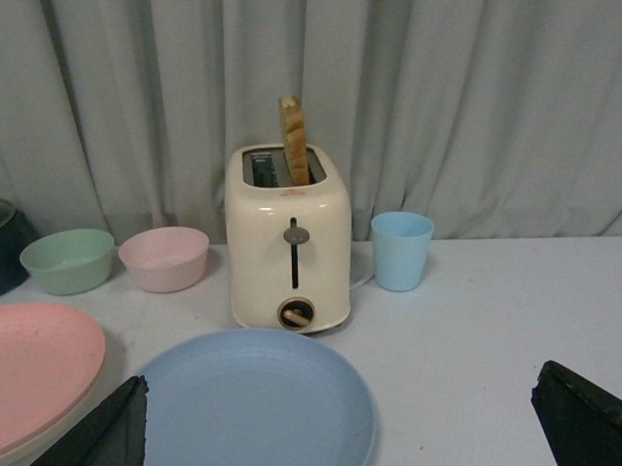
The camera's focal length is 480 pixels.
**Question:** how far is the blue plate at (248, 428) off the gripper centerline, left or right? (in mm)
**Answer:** 39mm left

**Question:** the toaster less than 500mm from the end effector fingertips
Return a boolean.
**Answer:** true

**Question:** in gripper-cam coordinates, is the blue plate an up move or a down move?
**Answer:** down

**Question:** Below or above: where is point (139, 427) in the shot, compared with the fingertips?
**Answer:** below

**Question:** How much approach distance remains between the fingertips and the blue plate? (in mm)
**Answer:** 215mm

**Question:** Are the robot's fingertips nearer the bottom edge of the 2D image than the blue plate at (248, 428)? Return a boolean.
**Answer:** false

